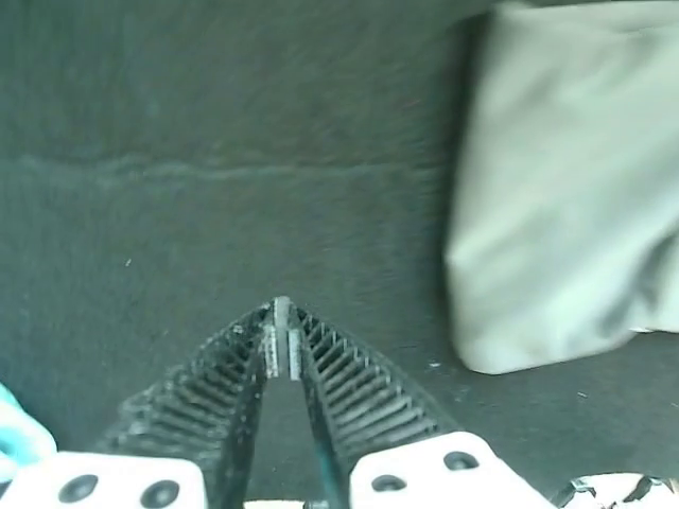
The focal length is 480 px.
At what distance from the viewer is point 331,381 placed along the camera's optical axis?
0.331 feet

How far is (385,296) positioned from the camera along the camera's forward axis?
0.730 ft

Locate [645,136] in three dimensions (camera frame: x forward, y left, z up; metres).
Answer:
(0.199, -0.131, 0.046)

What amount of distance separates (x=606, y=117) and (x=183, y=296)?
0.195 m

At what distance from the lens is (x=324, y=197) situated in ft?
0.676

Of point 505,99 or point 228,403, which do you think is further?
point 505,99

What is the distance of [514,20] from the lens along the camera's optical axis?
18.3cm

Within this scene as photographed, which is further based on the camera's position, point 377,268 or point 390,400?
point 377,268

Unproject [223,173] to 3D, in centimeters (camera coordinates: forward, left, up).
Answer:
(20.1, 4.3, 3.1)

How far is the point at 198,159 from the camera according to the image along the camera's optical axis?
19.8 cm

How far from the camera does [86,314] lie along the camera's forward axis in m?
0.221

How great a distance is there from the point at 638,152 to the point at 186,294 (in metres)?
0.203

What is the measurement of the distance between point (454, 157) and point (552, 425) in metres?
0.152

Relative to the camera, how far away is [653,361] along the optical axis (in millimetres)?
237

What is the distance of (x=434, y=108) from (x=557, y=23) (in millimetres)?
54

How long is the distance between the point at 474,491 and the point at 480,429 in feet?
0.641

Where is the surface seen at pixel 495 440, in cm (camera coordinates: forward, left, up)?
(25.3, -8.8, -10.1)

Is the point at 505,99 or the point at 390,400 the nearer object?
the point at 390,400

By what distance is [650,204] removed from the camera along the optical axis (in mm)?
209

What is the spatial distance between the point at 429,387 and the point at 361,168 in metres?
0.116

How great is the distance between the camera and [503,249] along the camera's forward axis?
0.215m
